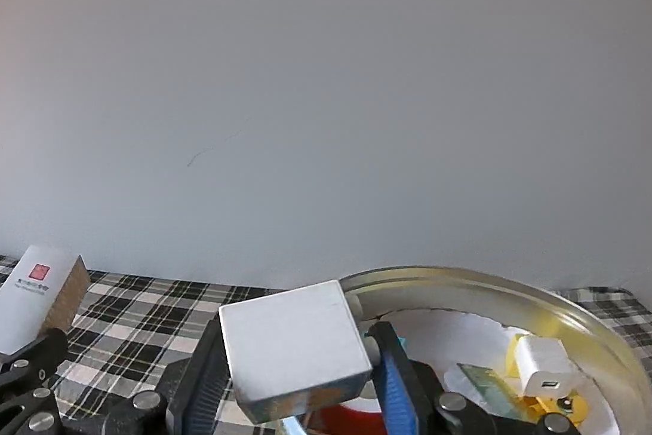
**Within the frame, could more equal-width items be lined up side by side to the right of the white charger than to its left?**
no

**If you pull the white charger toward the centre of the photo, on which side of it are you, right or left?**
left

